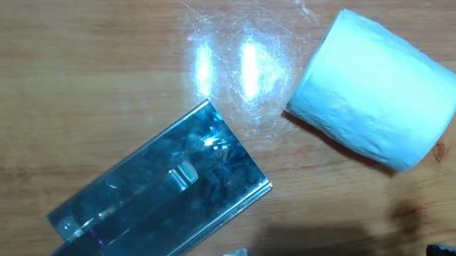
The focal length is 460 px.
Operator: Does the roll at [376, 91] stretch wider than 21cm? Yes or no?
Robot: no
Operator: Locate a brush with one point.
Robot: can't see any brush
